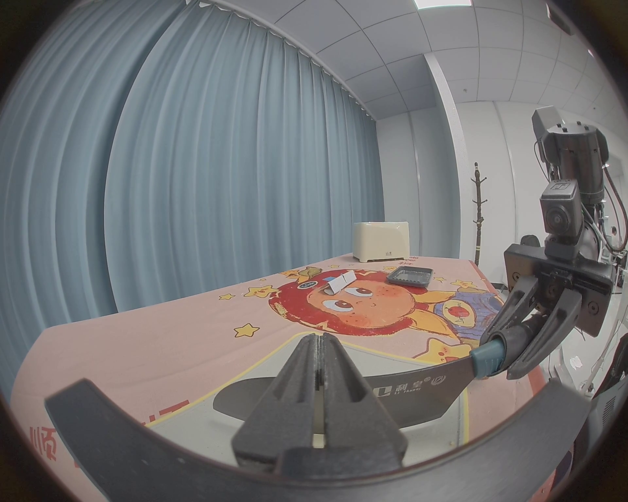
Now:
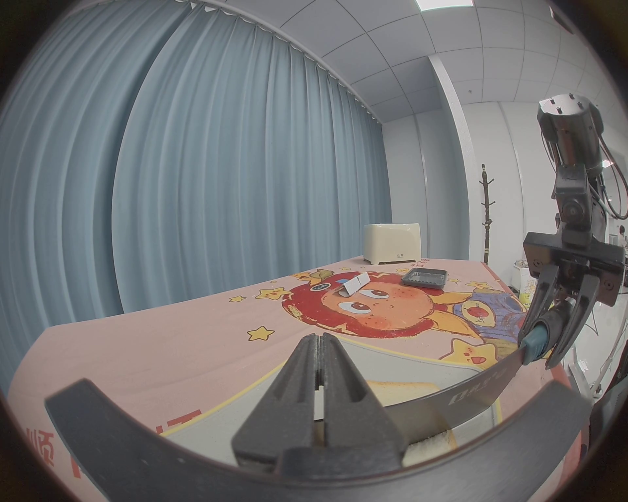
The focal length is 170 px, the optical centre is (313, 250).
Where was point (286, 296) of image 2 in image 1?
[273, 294]
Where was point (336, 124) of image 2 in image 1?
[329, 120]
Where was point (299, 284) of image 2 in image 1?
[286, 282]
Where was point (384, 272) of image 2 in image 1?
[371, 270]
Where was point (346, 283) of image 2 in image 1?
[332, 282]
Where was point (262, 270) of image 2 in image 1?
[253, 267]
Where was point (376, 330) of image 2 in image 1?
[356, 328]
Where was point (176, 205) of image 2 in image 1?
[167, 203]
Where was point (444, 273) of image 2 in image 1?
[430, 271]
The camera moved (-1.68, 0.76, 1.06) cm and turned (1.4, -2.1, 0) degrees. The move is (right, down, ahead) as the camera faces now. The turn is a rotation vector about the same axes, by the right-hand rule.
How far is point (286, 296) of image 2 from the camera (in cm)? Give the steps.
Match in image 1: (273, 294)
Lens distortion: small
Without the rotation = (273, 294) rotated by (-1.4, 2.1, 0) degrees = (279, 298)
Parallax in x = 279 - 286 = -7 px, too small to triangulate
Depth ≈ 36.0 cm
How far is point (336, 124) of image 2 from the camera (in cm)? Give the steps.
Match in image 1: (329, 120)
Lens distortion: too large to triangulate
Depth ≈ 154.4 cm
